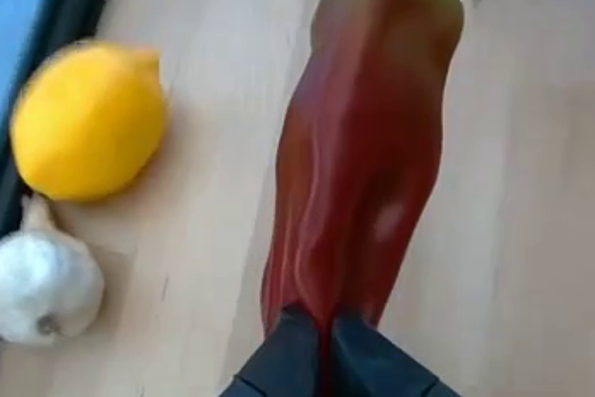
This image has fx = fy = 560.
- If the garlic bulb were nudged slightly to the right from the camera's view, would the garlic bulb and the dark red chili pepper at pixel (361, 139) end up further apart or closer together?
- Closer together
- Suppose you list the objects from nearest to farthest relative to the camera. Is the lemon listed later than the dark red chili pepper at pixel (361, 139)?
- Yes
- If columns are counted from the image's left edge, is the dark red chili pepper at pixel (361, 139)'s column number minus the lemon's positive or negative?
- Positive
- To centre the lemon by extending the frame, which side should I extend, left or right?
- Left
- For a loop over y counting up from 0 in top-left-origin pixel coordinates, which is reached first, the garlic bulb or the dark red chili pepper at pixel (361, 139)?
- The dark red chili pepper
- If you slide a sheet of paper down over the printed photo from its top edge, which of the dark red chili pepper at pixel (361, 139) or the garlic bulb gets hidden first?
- The dark red chili pepper
